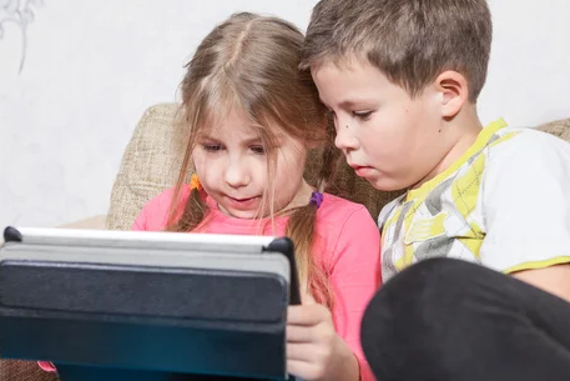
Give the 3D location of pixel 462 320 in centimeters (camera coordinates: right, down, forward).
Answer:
(14, 11, 65)

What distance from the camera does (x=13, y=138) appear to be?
1878 millimetres

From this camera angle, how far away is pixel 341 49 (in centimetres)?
108

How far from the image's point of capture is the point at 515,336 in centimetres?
64

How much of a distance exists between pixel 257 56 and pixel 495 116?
52 centimetres

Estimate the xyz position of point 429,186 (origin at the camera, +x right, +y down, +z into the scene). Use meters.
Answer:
(0.20, -0.01, 1.11)

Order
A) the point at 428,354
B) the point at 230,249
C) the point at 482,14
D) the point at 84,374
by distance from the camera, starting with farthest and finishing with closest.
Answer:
the point at 482,14 → the point at 84,374 → the point at 230,249 → the point at 428,354

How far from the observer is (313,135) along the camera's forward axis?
1233 millimetres

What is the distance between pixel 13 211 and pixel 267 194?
0.96 meters

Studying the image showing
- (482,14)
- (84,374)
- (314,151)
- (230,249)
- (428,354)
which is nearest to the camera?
(428,354)

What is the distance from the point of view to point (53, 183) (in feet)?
6.13

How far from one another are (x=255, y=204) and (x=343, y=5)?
12.9 inches

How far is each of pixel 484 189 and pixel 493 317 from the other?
361 mm

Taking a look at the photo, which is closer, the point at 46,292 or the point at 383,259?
the point at 46,292

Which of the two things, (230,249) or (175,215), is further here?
(175,215)

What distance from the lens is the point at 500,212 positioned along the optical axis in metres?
0.92

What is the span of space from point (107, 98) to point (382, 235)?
813 millimetres

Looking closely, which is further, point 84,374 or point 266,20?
point 266,20

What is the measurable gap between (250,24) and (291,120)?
179 millimetres

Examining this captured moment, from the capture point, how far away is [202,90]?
119 cm

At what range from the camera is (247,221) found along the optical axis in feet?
4.08

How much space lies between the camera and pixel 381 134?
3.53 ft

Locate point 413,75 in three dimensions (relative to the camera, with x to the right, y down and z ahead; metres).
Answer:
(0.17, -0.15, 1.06)
